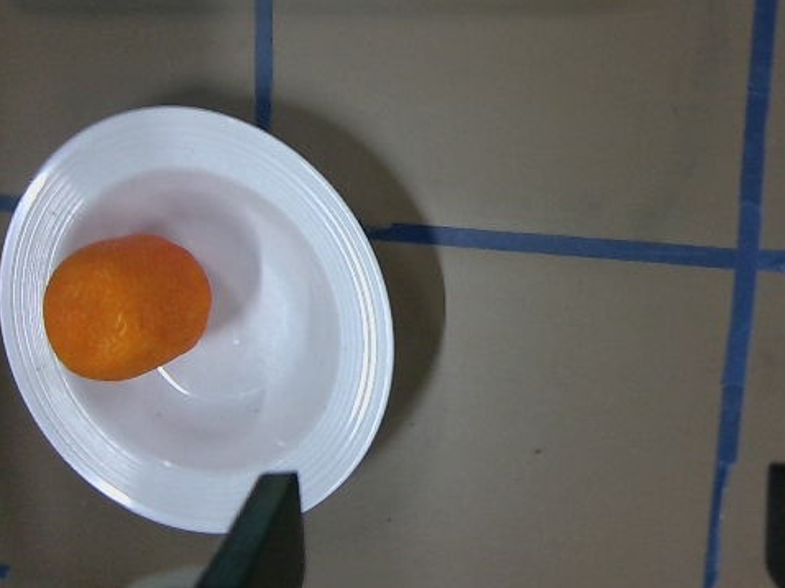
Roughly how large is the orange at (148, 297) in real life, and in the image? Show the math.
Physical size ≈ 7.7 cm
Edges: (46, 332), (205, 279)
Apparent size = √((205 - 46)² + (332 - 279)²) = 168 px
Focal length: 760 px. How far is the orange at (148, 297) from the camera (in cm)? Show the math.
Depth = focal length · physical size / apparent size = 760 · 7.7 / 168 = 34.8 cm
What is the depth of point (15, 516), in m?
0.47
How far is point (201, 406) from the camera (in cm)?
41.8
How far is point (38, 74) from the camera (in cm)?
41.5
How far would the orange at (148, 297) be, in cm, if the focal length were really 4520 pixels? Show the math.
Depth = focal length · physical size / apparent size = 4520 · 7.7 / 168 = 207.2 cm
